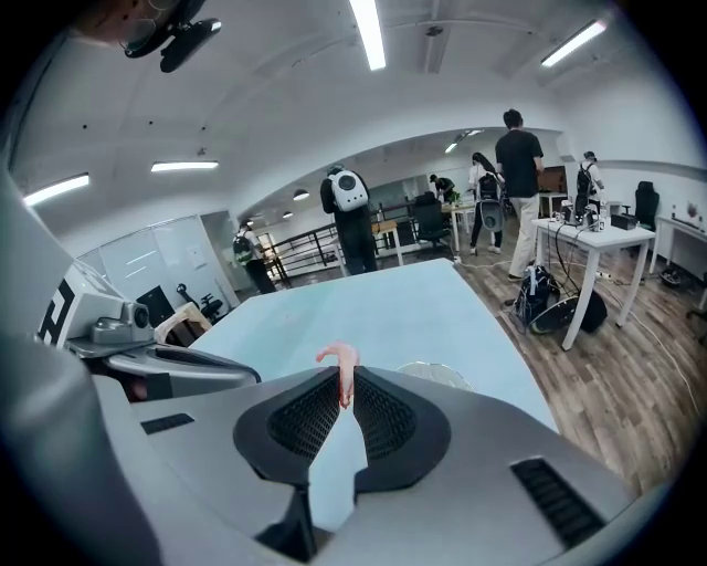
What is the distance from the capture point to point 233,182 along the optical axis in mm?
2949

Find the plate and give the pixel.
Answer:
[436, 377]

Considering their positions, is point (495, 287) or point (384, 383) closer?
point (384, 383)

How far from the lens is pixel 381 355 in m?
0.326

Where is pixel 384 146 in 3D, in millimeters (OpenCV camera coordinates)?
(547, -2404, 2388)

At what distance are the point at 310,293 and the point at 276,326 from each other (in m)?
0.233

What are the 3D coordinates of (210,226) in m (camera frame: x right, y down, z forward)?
(-3.178, -1.320, 2.947)

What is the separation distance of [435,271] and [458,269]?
1829mm

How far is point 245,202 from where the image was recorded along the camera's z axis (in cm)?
318.0

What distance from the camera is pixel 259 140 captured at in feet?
7.998

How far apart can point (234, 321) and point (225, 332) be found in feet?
0.318

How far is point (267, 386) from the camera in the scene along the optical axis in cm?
7.4

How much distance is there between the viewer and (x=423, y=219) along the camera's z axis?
2.452m

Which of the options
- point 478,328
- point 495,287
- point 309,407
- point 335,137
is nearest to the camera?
point 309,407

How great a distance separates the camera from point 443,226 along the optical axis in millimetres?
2361

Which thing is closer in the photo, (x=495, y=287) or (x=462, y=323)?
(x=462, y=323)

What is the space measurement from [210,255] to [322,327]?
3.839m

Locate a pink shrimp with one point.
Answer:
(346, 363)

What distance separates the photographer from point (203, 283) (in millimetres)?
2666
